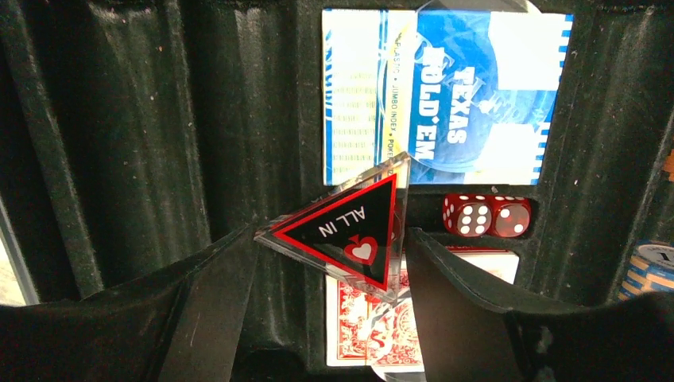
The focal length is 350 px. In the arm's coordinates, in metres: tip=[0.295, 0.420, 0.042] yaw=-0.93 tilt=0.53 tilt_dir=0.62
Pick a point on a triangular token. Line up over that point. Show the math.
Triangular token: pixel (340, 235)
Where the gripper would land: (330, 232)
Gap right in the picture ≈ 0.004 m
Gap up in the picture ≈ 0.002 m
Picture right, in the arm's axes = (cos(yaw), sin(yaw)) = (cos(-0.93), sin(-0.93)) = (0.598, -0.802)
Picture up, in the arm's axes = (-sin(yaw), cos(yaw)) = (0.802, 0.598)
Move = gap right * picture right + gap up * picture up = 0.004 * (0.598, -0.802) + 0.002 * (0.802, 0.598) = (0.004, -0.002) m
Goal = tip + move = (0.295, 0.420) + (0.004, -0.002) = (0.299, 0.418) m
Length of the move = sqrt(0.004^2 + (-0.002)^2) = 0.004 m
Lined up already (within 0.02 m)? 0.004 < 0.02, so yes
